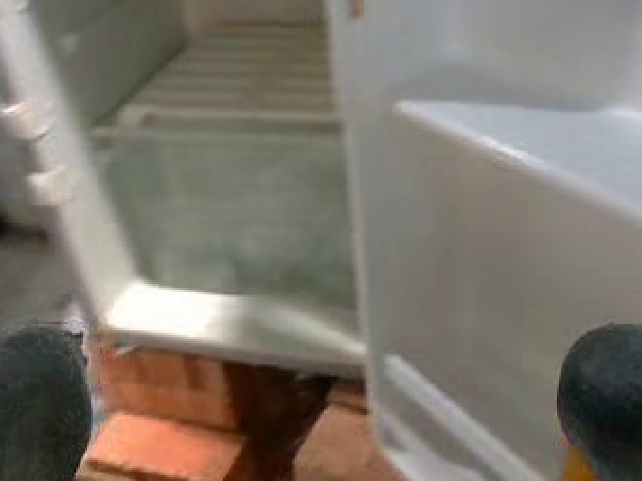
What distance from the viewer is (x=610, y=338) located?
9.7 cm

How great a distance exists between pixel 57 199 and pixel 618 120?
615mm

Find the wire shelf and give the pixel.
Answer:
(233, 80)

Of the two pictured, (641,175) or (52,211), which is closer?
(641,175)

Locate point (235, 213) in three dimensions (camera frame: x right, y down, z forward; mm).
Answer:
(-98, -30, 884)

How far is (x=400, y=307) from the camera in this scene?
0.586 meters

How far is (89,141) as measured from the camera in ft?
2.860

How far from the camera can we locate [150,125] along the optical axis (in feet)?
2.797

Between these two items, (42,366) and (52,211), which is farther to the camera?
(52,211)

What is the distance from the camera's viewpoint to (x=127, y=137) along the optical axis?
0.866 meters

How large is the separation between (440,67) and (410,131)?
4.3 centimetres

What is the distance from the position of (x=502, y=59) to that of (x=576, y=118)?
60 mm

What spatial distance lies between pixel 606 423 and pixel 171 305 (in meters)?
0.880

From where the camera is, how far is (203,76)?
0.897 m

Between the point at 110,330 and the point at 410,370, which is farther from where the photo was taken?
the point at 110,330

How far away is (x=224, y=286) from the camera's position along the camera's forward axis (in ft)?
3.121

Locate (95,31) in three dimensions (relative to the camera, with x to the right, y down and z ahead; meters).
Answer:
(-0.250, -0.230, 0.867)

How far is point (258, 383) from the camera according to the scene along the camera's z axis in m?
1.004
